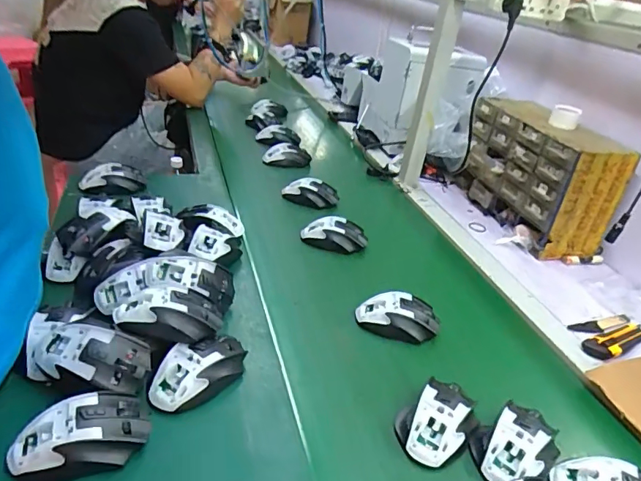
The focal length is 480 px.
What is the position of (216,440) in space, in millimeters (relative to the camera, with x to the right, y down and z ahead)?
(-106, 205, 493)

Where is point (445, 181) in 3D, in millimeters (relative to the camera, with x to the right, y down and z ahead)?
(312, -146, 1198)

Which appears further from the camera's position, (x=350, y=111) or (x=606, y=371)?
(x=350, y=111)

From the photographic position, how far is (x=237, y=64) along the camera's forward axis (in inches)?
64.01

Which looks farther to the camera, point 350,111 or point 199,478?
point 350,111

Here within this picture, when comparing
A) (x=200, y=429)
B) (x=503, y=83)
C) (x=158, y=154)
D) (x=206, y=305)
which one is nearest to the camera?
(x=200, y=429)

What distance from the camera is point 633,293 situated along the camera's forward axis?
2.681ft

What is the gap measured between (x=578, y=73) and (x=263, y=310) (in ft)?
2.700

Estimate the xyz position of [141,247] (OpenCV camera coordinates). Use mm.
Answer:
(-245, 9, 663)

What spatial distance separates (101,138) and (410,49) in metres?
0.910

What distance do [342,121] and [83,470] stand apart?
1339 millimetres

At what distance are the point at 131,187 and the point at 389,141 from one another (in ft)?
2.213

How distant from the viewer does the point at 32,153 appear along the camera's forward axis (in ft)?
1.617

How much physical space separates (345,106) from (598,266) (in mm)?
1060

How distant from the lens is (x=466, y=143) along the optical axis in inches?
44.36

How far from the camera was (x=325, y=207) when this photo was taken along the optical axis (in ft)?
3.395

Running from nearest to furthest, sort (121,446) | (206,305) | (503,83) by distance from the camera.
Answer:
1. (121,446)
2. (206,305)
3. (503,83)

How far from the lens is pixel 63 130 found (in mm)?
1500

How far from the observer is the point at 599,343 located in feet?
2.278

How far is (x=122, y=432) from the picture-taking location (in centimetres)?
45.3

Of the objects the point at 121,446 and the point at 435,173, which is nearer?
the point at 121,446

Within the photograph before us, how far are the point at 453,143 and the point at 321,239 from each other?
0.454 meters

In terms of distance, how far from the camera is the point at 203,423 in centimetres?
50.4
